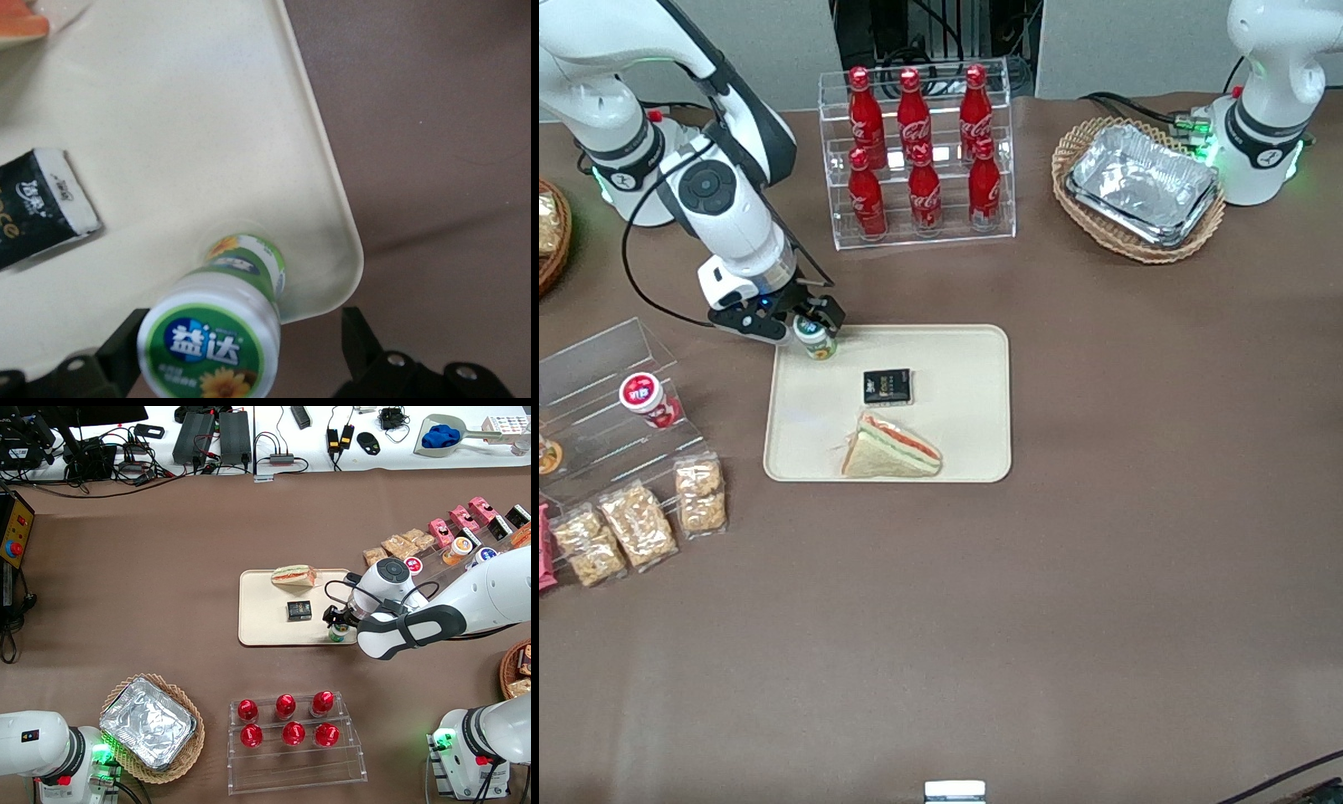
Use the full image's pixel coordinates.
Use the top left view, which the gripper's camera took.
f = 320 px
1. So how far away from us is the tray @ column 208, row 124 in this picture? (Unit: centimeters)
Roughly 18.8 centimeters
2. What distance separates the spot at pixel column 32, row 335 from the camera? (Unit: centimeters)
Roughly 22.9 centimeters
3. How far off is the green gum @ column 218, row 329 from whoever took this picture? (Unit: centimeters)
Roughly 11.7 centimeters
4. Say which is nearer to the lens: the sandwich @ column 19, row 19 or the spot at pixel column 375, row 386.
The spot at pixel column 375, row 386
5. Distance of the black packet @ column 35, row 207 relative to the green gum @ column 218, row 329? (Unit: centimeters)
Roughly 13.4 centimeters
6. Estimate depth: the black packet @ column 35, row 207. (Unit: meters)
Roughly 0.180 meters
